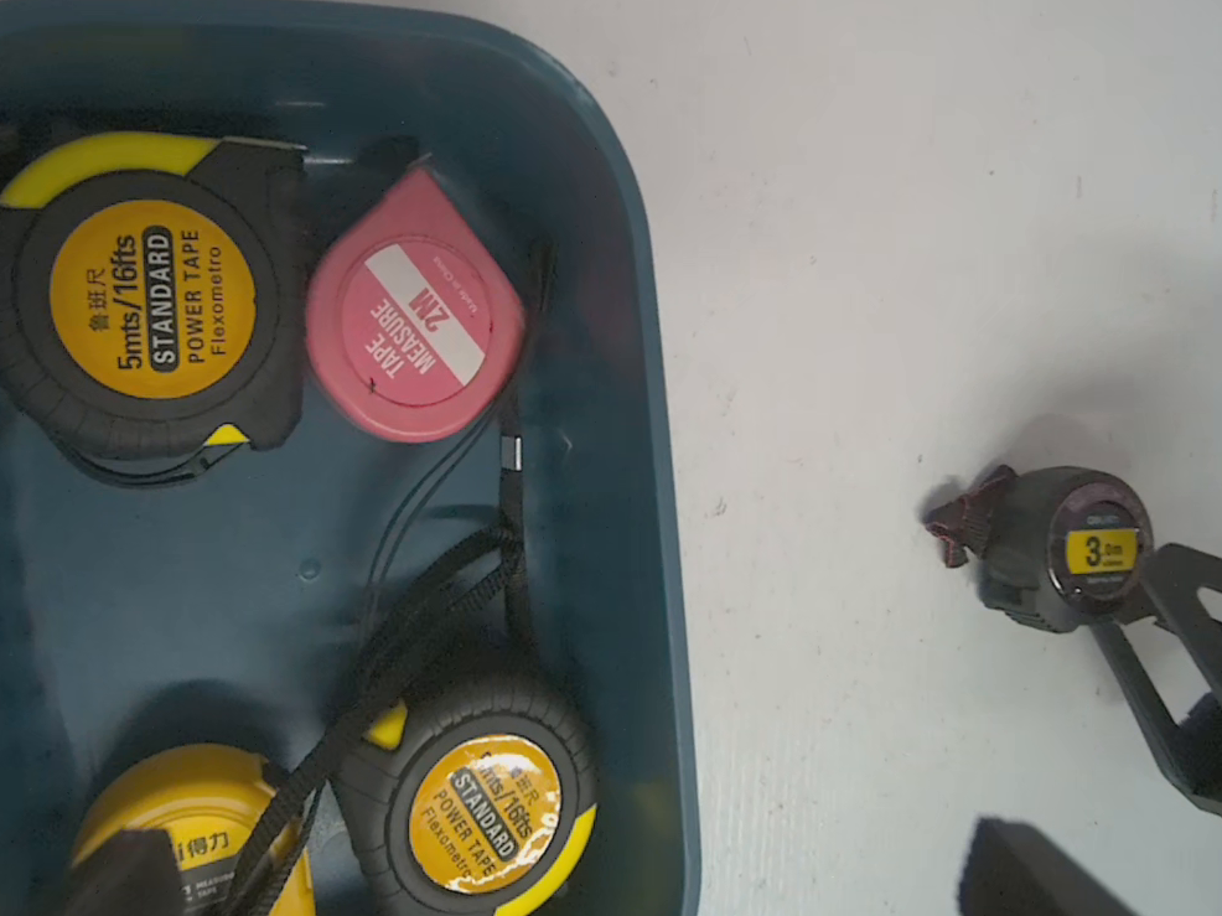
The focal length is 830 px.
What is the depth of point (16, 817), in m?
0.198
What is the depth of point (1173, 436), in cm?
41.0
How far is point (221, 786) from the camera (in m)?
0.215
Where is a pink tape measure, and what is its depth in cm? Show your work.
Pixel: (414, 315)
Opposite edges: (342, 238), (481, 412)
Size in the image = √((481 − 342)² + (412 − 238)²) = 223 px
Actual size ≈ 5.9 cm
Distance = focal length × actual size ÷ size in the image = 830 × 5.9 ÷ 223 = 22.0 cm
